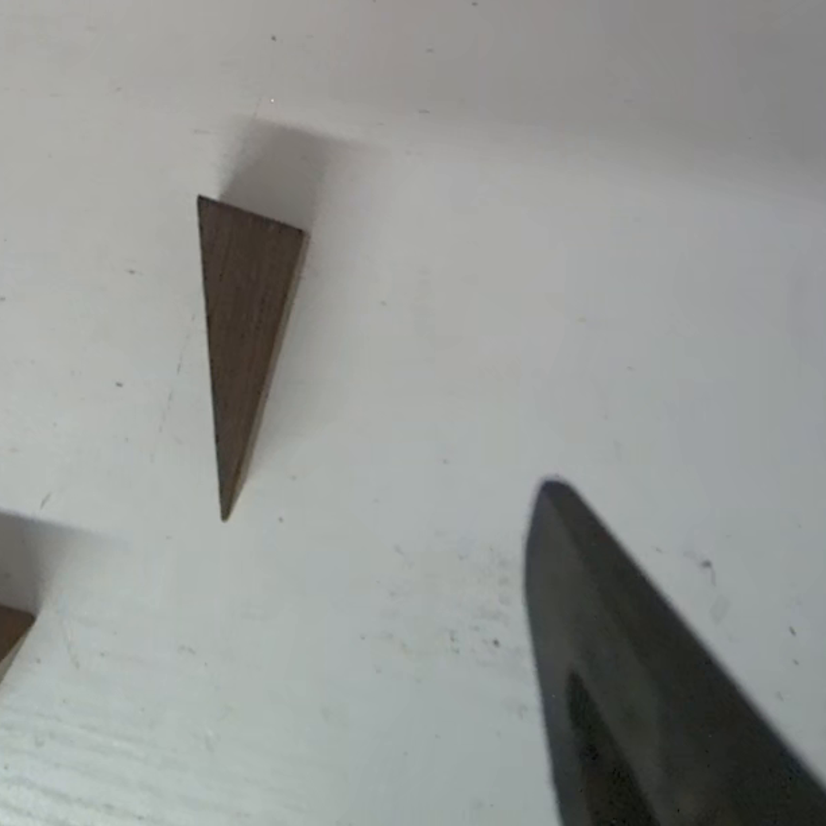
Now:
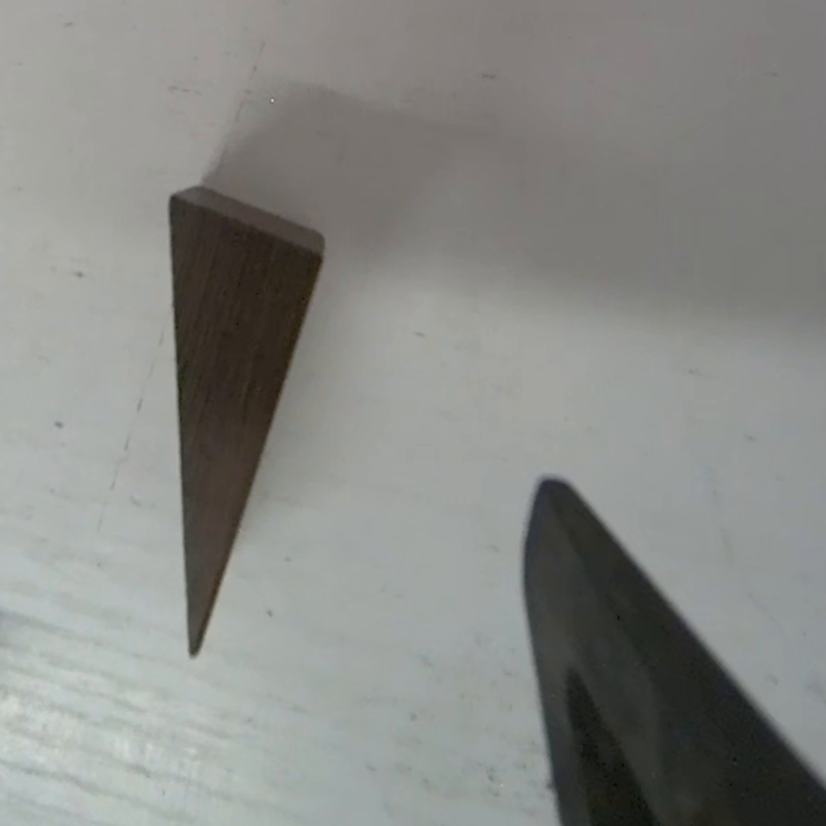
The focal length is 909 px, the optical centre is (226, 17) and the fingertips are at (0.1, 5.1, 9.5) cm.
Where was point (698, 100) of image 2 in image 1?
[572, 119]
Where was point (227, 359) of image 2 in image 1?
[238, 327]
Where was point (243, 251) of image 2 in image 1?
[248, 235]
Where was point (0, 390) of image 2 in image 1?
[76, 361]
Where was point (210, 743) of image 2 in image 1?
[240, 625]
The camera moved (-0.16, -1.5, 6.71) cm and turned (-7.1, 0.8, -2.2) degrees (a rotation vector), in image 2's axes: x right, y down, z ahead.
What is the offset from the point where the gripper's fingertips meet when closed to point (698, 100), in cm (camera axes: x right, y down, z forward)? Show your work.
Same point in image 1: (572, 119)
Lens distortion: small
Corrected for the turn = (572, 119) rotated by (7.1, -0.8, 2.2) degrees = (553, 19)
Shift in x = 553 - 698 = -145 px
Pixels from centre = 553 - 226 = 327 px
Depth = (focal length * move right - pixels from centre * move ahead) / shift = (909 * (-0.16) - 327 * 6.71) / (-145) = (-145.44 - 2194.17) / (-145) = -2339.61 / (-145) = 16.1 cm
Right of the camera = (x - centre x) * depth / focal length = (698 - 226) * 16.1 / 909 = 8.4 cm
Down from the camera = (y - centre y) * depth / focal length = (100 - 17) * 16.1 / 909 = 1.5 cm
From the fingertips = (right, down, depth) - fingertips = (8.4, 1.5, 16.1) - (0.1, 5.1, 9.5) = (8.3, -3.6, 6.6) cm
Between the fingers? no
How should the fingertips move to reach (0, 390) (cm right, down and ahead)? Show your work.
Same point in image 1: (76, 361)
Lens distortion: small
Corrected for the turn = (76, 361) rotated by (7.1, -0.8, 2.2) degrees = (58, 232)
Shift in y = 232 - 390 = -158 px
Pixels from centre = 232 - 17 = 215 px
Depth = (focal length * move down - pixels from centre * move ahead) / shift = (909 * (-1.5) - 215 * 6.71) / (-158) = (-1363.5 - 1442.65) / (-158) = -2806.15 / (-158) = 17.8 cm
Right of the camera ~ -4.4 cm
Down from the camera ~ 6.8 cm
From the fingertips = (right, down, depth) - fingertips = (-4.4, 6.8, 17.8) - (0.1, 5.1, 9.5) = (-4.5, 1.7, 8.3) cm
Between the fingers? no
